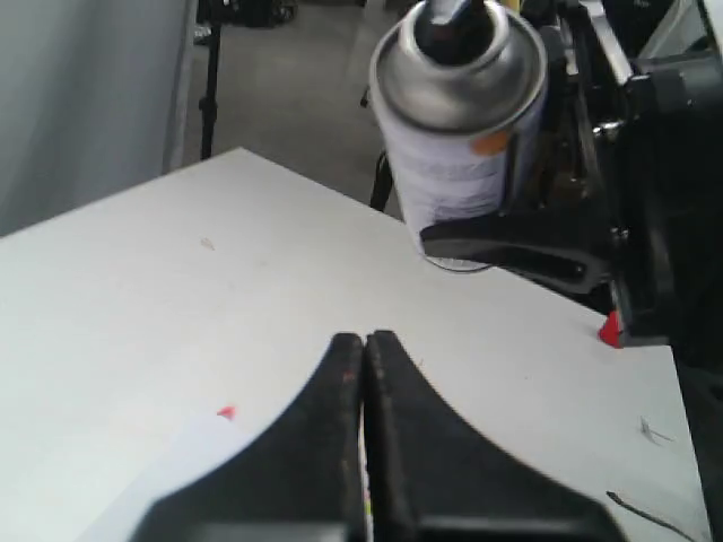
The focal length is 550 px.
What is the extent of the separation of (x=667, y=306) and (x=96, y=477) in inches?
14.10

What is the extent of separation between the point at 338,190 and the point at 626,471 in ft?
7.481

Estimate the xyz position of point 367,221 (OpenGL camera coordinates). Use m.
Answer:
(0.011, 0.035, -0.810)

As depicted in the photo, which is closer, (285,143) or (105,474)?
(105,474)

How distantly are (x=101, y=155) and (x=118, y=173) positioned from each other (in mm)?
70

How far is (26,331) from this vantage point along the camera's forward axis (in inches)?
17.90

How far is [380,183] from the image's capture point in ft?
3.796

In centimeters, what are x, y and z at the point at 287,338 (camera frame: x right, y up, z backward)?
(-7.1, -9.0, -54.1)

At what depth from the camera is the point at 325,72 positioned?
4.557 meters

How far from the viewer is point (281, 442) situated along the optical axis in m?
0.073

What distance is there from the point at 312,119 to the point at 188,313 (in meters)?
3.091

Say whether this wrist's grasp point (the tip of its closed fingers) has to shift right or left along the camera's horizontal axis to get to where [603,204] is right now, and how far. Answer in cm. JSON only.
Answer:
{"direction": "right", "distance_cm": 7.5}

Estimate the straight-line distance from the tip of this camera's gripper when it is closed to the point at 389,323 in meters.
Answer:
0.497

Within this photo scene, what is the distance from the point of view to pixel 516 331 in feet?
2.220

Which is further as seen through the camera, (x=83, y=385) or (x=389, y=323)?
(x=389, y=323)

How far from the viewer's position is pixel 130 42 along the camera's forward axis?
96.7 cm

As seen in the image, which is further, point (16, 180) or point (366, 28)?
point (366, 28)

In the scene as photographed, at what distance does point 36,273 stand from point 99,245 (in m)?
0.073

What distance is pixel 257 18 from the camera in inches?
195.82

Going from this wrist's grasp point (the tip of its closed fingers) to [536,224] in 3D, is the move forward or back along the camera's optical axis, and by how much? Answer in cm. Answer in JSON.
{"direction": "forward", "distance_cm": 6.9}

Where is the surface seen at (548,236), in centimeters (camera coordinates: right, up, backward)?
(6.2, 0.3, -18.5)

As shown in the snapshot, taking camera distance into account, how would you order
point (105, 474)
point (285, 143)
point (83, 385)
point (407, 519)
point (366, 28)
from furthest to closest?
point (366, 28)
point (285, 143)
point (83, 385)
point (105, 474)
point (407, 519)

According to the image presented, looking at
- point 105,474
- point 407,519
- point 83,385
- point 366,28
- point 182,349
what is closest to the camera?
point 407,519

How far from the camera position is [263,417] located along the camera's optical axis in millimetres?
452

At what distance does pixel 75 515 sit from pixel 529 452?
1.206 ft

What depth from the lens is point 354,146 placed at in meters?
3.317

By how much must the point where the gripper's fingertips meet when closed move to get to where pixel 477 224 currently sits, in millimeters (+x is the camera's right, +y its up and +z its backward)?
(41, 40, -82)
